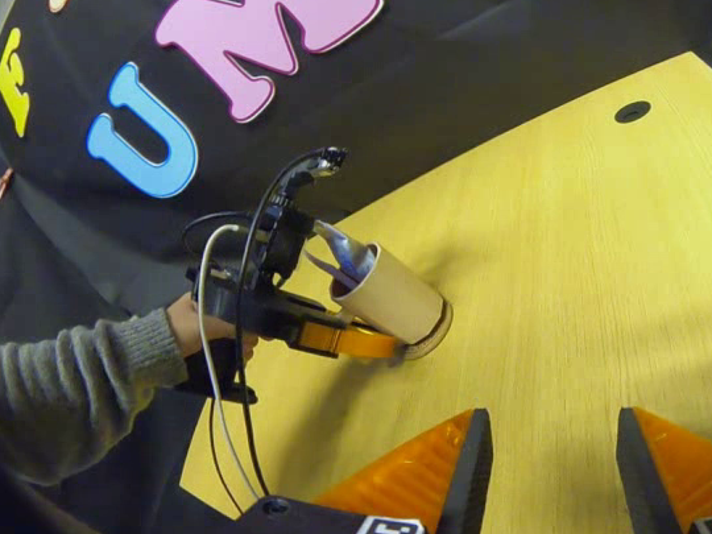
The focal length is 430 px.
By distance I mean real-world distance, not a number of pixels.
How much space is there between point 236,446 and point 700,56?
1.043 meters

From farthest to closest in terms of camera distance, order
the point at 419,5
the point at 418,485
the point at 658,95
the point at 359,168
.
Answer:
the point at 359,168 → the point at 419,5 → the point at 658,95 → the point at 418,485

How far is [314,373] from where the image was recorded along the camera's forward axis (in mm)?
600

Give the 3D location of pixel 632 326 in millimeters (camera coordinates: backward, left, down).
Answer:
(-249, -189, 52)

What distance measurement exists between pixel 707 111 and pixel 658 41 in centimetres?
21.1

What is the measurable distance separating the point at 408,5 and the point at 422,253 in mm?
402

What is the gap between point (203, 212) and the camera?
3.323 feet

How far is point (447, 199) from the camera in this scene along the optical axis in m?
0.630

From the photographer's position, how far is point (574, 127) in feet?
1.613

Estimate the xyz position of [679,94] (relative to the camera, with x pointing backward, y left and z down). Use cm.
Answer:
(-35.8, -36.8, -24.2)

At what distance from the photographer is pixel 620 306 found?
0.880 feet

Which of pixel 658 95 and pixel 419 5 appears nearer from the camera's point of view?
pixel 658 95

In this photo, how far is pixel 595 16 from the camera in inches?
16.46

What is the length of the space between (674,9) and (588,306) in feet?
1.626

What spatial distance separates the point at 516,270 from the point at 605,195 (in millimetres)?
127

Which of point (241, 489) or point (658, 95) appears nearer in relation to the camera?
point (658, 95)

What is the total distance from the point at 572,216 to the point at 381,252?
0.197 meters

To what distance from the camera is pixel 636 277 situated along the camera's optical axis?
27.2 cm

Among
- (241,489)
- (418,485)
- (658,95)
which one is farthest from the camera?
(241,489)

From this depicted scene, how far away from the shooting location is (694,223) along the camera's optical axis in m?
0.250

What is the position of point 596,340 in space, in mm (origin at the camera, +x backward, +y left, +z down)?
(-268, -170, 65)

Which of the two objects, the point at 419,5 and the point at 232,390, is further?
the point at 419,5

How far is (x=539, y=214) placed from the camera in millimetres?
427
